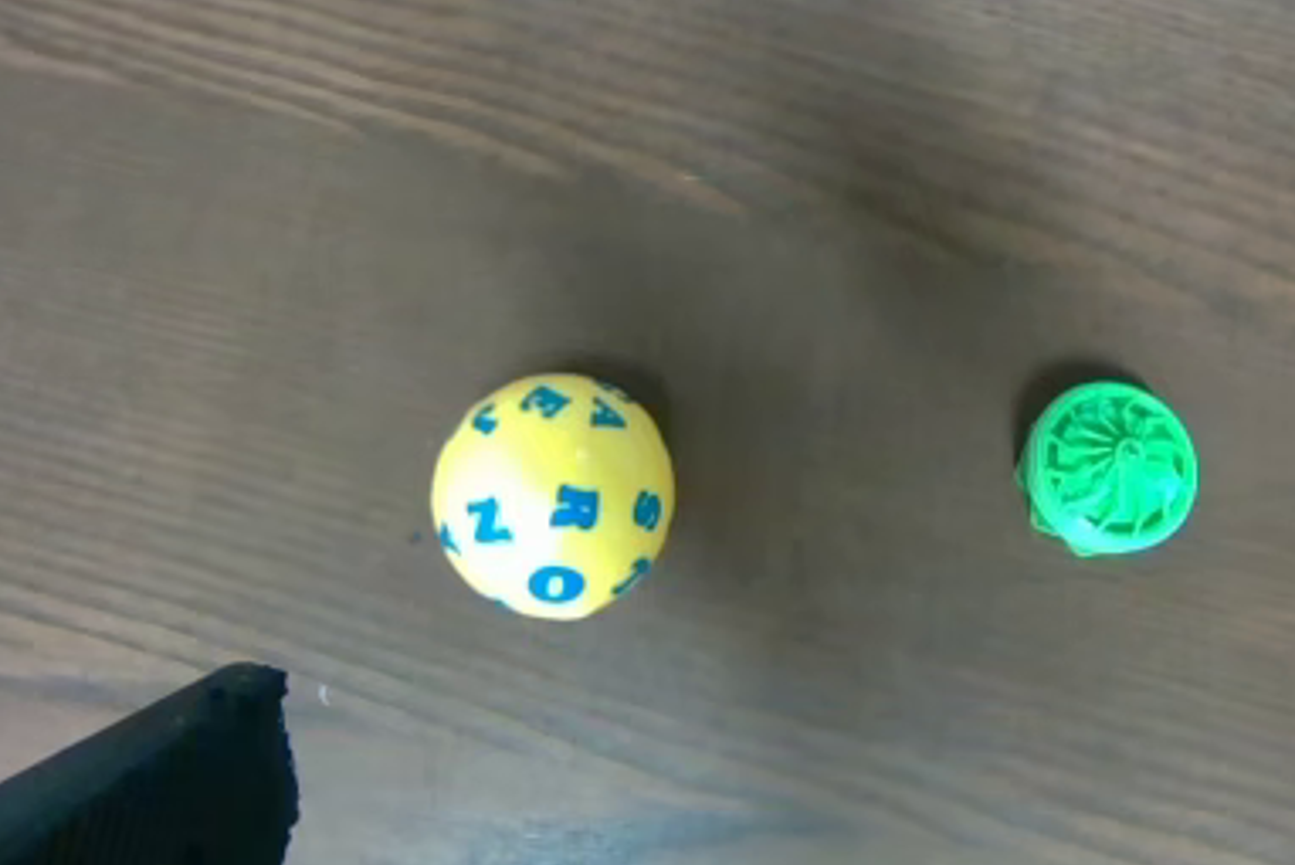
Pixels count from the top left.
Input: Judging by the image, how wide do you think the green disc is?
Output: about 5.1 centimetres
Input: Estimate the distance between the camera and the green disc.
Output: about 32.7 centimetres
